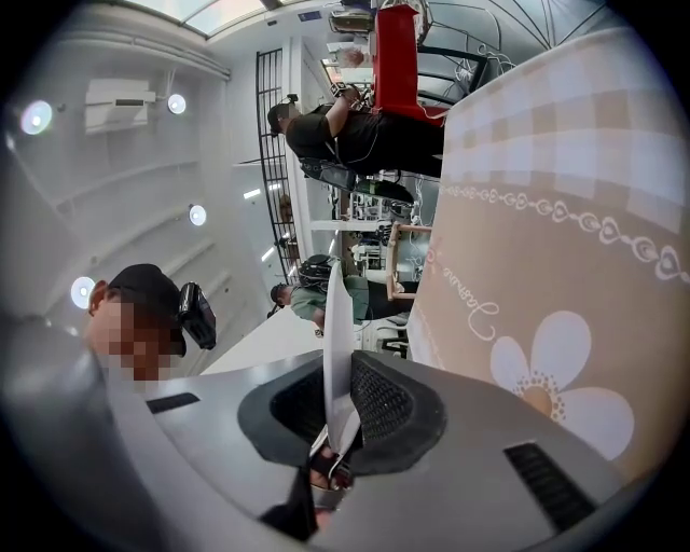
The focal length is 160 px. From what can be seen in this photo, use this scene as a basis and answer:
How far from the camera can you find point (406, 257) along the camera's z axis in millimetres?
2822

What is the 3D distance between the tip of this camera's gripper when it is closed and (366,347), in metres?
2.238

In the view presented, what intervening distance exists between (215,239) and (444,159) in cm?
710.3

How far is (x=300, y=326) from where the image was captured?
2.877 metres

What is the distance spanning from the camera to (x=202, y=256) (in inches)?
180.88

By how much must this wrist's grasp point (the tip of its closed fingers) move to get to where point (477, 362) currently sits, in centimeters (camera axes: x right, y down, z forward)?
(19.7, 8.0, 7.8)

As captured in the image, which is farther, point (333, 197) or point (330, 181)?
point (333, 197)

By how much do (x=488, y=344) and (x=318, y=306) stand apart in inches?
46.00

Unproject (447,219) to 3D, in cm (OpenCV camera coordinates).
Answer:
(20.2, -10.5, 29.1)

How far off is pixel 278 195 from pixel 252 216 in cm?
200.2

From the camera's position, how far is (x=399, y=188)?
944 millimetres

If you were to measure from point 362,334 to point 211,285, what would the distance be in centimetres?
591.6

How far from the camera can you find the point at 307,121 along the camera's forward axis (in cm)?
69.2

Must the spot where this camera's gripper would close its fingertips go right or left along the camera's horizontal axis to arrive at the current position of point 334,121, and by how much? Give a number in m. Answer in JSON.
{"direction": "left", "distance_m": 0.056}

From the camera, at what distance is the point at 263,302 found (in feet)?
23.602

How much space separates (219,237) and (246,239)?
105.9cm

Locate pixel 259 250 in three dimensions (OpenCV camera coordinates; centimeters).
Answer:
(-362.5, -87.1, 629.2)

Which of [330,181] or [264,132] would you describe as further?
[264,132]

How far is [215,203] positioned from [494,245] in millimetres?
6782

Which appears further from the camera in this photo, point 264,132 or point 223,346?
point 223,346

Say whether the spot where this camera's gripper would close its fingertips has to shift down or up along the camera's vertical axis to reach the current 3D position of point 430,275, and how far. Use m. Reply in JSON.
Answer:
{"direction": "up", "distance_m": 0.044}

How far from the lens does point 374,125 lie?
68.7cm

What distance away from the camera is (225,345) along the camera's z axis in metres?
5.528

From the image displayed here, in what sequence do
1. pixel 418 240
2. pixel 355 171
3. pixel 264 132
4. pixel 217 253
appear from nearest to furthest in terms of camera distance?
pixel 355 171 → pixel 418 240 → pixel 264 132 → pixel 217 253

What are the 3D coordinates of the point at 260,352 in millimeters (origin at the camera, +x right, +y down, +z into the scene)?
(-1453, 1350, 2409)

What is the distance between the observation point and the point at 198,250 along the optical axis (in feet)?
14.515

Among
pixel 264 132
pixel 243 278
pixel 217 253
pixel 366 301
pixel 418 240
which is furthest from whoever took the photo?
pixel 243 278
